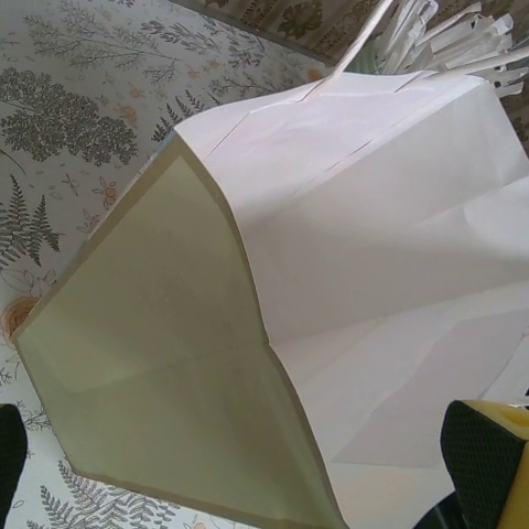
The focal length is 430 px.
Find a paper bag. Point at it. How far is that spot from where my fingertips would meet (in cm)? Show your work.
Where the fingertips would meet: pixel (232, 422), depth ≈ 9.4 cm
Paper bag: pixel (364, 276), depth ≈ 30.3 cm
Ahead = object depth - fingertip depth = 30.3 - 9.4 = 20.9 cm
Right of the fingertips ≈ 9.7 cm
Down from the fingertips ≈ -2.7 cm
Total distance = sqrt(ahead^2 + right^2 + down^2) = sqrt(20.9^2 + 9.7^2 + (-2.7)^2) = 23.2 cm
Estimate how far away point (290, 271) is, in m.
0.343
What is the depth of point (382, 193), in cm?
27.0
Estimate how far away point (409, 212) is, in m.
0.267
